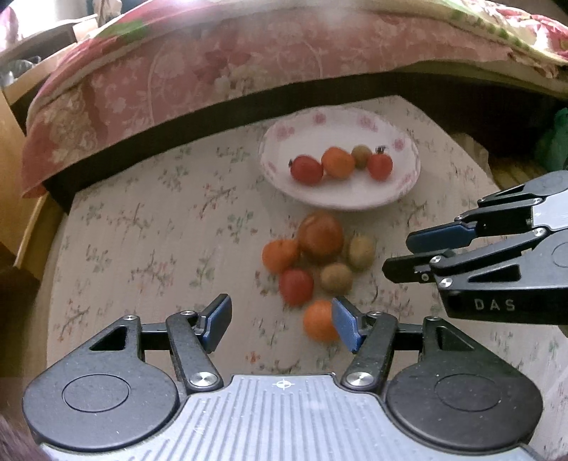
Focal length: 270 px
Side to side, the width of the reddish fruit at x=296, y=282 is about 1 inch.
The photo places the reddish fruit at x=296, y=282 at a depth of 8 inches.
The real-world distance between the pink patterned bedspread at x=151, y=69 and the red cherry tomato at x=306, y=170 is approximately 10 inches.
From where the picture was taken, the pink patterned bedspread at x=151, y=69 is about 11 inches away.
